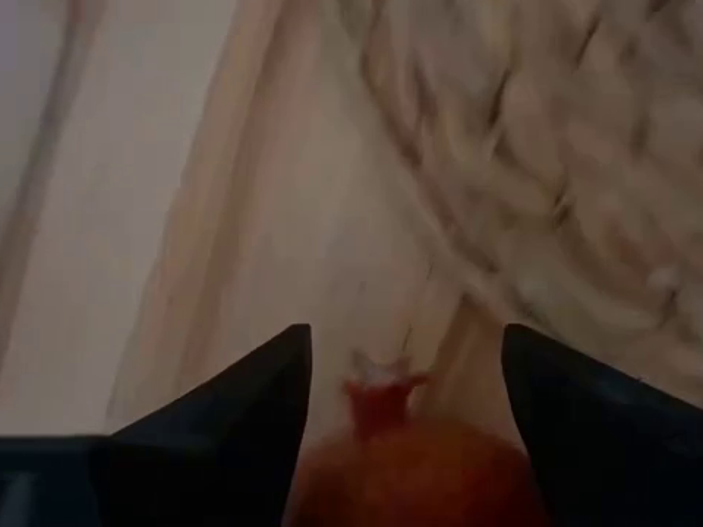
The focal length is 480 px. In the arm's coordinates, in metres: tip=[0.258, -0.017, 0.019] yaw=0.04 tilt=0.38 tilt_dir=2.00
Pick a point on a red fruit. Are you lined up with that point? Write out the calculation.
Red fruit: pixel (412, 469)
Going straight down, the gripper lands at: (422, 332)
Gap right in the image ≈ -0.003 m
Gap up in the image ≈ -0.039 m
Image right, in the arm's axes = (cos(yaw), sin(yaw)) = (cos(0.04), sin(0.04)) = (0.999, 0.040)
Image up, in the arm's axes = (-sin(yaw), cos(yaw)) = (-0.040, 0.999)
Move = gap right · image right + gap up · image up = -0.003 · (0.999, 0.040) + (-0.039) · (-0.040, 0.999) = (-0.001, -0.039) m
New position = tip + move = (0.258, -0.017) + (-0.001, -0.039) = (0.257, -0.056) m
Length of the move = √((-0.001)² + (-0.039)²) = 0.039 m
Lined up (within 0.02 m)? 0.039 ≥ 0.02, so no
